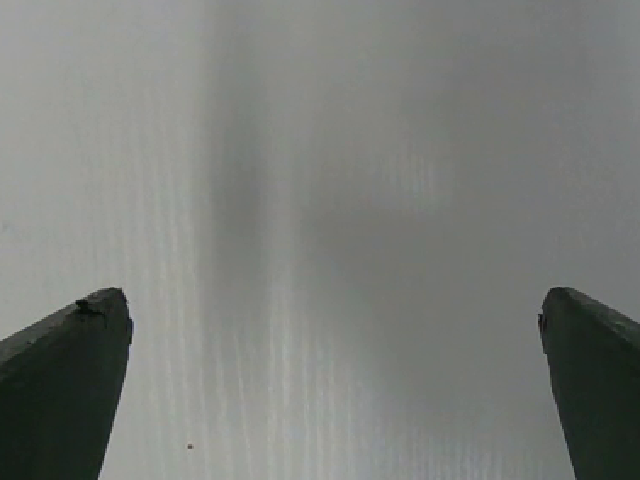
1. For the spot at pixel (513, 145) and the spot at pixel (0, 233), whose distance to the camera is larger?
The more distant is the spot at pixel (0, 233).
2. Need depth of the spot at pixel (165, 207) from the camera. Use mm. Roughly is fine.
Close to 244 mm.
3. Now find how far the spot at pixel (323, 226) is from the spot at pixel (165, 207). Use mm. Roughly is fine.
My estimate is 54 mm.
4. Please determine how far apart the spot at pixel (513, 145) and the spot at pixel (0, 233) are. Use mm. Roughly is fine.
Close to 176 mm.
5. Estimate, in the real 3D scene, the distance from the spot at pixel (331, 151) to the spot at pixel (409, 200). Use mm. Roughly is fine.
Best guess: 29 mm.
6. Estimate how far from the lens the spot at pixel (323, 226) is. Use mm. Roughly is fine.
Its depth is about 233 mm.
7. From where this photo was taken, how far away is the spot at pixel (331, 151) (mm)? Roughly is fine.
Somewhere near 230 mm.
8. Give me the range from the camera to the spot at pixel (409, 200). Use mm. Roughly is fine.
That's 226 mm.
